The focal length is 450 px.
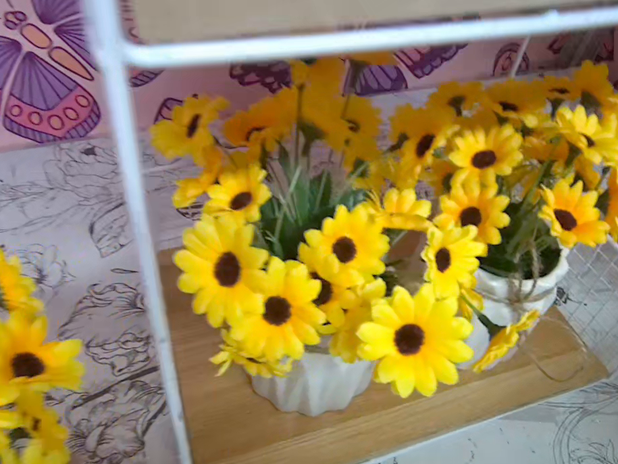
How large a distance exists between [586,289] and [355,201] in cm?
27.3

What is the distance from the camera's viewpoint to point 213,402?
280mm

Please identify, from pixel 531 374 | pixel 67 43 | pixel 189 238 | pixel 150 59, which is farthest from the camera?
pixel 67 43

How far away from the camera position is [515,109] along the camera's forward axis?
0.840ft

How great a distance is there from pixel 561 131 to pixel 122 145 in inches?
8.61

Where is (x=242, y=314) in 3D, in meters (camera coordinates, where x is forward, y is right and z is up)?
(0.168, -0.026, -0.030)

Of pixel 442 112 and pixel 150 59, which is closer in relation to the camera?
pixel 150 59

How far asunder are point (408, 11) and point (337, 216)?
0.12 meters

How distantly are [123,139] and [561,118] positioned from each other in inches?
8.54

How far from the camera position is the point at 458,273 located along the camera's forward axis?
8.70 inches

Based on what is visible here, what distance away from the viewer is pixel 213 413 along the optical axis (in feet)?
0.90

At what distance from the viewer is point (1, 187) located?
0.41 meters

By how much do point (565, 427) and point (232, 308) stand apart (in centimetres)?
26.5

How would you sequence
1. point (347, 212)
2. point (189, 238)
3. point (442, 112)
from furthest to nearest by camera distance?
point (442, 112), point (347, 212), point (189, 238)

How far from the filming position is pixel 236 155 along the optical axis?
0.726 feet

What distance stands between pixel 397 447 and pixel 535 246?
13.9 cm

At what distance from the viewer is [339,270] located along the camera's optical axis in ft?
0.63

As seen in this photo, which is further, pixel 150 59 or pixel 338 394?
pixel 338 394

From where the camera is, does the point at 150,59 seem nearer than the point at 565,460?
Yes

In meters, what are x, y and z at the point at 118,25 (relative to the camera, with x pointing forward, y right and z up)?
(0.078, -0.032, 0.031)

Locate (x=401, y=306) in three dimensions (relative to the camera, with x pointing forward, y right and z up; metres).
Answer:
(0.163, 0.033, -0.026)

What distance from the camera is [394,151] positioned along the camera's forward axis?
10.80 inches

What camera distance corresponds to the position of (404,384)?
0.521 feet
